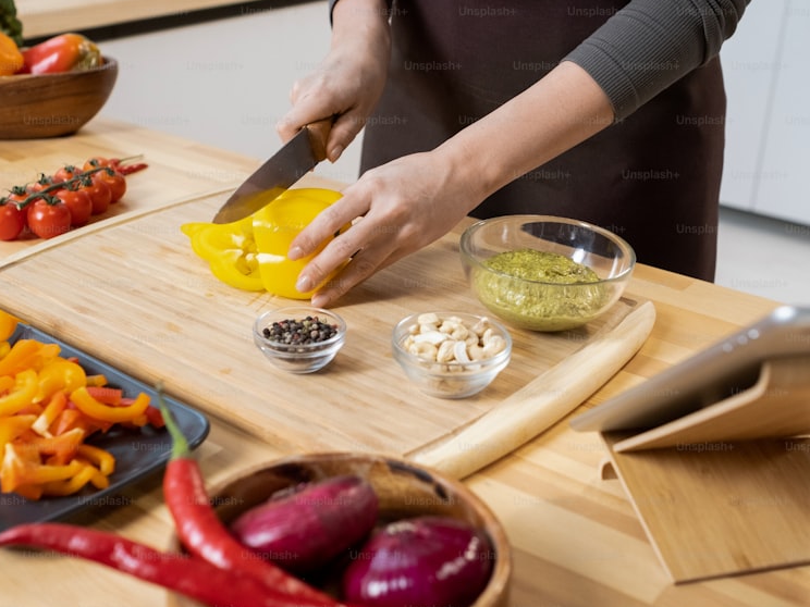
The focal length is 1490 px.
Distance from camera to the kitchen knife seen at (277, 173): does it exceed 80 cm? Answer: Yes
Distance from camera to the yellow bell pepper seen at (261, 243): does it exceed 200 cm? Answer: No
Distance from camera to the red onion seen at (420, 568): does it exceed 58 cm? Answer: Yes
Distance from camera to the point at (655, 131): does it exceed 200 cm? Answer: No
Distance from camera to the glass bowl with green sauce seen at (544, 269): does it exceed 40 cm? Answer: Yes
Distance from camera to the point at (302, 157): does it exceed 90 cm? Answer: Yes
